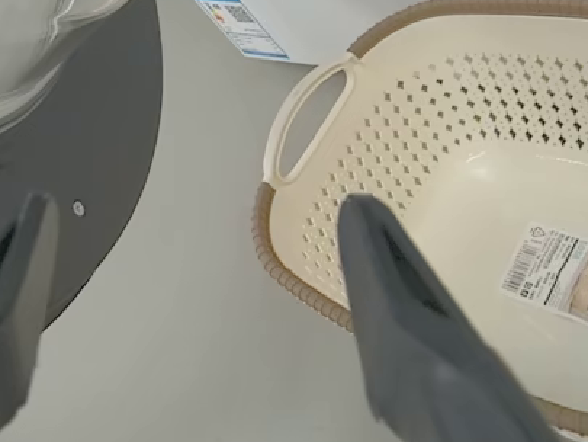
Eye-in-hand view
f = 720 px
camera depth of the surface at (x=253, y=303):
65.5 centimetres
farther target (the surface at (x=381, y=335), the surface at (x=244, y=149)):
the surface at (x=244, y=149)
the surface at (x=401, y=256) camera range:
9.6 centimetres
